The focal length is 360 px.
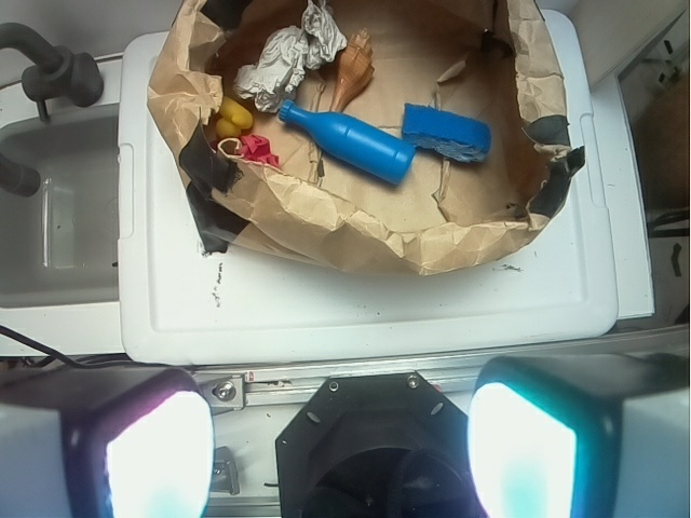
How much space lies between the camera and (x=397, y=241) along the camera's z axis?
189mm

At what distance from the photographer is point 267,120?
312mm

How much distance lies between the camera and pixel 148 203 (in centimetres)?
30.6

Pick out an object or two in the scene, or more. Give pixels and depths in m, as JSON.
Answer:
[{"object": "white lid", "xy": [377, 308], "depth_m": 0.295}, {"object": "smooth blue bottle", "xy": [347, 140], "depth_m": 0.286}, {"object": "blue sponge", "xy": [446, 130], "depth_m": 0.279}, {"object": "grey sink", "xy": [54, 216], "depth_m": 0.331}, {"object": "brown paper bag", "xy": [355, 233], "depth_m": 0.184}]

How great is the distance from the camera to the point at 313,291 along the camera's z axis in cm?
29.7

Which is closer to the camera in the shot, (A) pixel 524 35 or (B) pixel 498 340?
(A) pixel 524 35

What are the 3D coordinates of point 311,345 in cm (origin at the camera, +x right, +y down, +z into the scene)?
(-1.4, 6.7, 29.4)

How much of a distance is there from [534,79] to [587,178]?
0.477 ft

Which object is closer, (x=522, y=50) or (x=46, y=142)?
(x=522, y=50)

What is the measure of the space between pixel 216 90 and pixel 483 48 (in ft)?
0.745

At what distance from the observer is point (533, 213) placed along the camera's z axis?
19.5 cm

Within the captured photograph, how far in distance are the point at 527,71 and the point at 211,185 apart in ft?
0.628

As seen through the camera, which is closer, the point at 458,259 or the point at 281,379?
the point at 458,259

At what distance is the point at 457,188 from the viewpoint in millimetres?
297

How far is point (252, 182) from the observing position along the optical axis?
188mm

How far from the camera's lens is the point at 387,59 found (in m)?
0.312

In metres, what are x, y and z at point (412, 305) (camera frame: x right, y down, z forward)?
(0.070, 0.035, 0.294)

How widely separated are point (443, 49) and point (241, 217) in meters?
0.243
